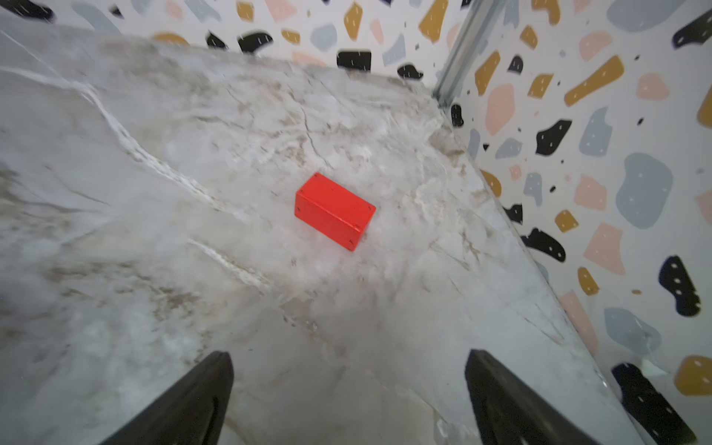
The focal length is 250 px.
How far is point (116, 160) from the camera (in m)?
0.203
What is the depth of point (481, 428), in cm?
8.6
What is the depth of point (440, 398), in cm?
16.0
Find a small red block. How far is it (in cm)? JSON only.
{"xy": [334, 209], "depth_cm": 18.8}
